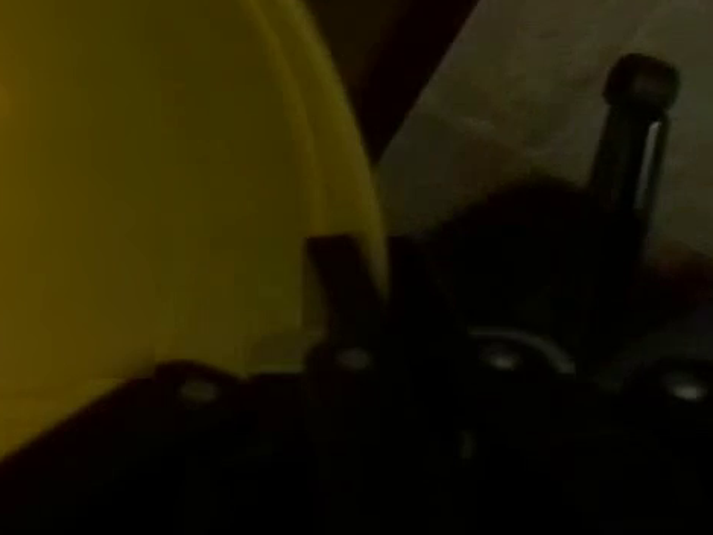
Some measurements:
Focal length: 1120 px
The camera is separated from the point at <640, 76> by 117.0 cm.
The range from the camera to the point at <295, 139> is 17.2 cm.
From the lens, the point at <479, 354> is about 13.4 cm away.
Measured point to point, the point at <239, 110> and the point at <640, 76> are 105.3 cm apart.
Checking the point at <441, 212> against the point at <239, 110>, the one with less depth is the point at <239, 110>.
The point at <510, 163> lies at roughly 122.9 cm from the camera.
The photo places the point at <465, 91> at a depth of 119.1 cm.
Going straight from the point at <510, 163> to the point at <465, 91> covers 9.4 cm.
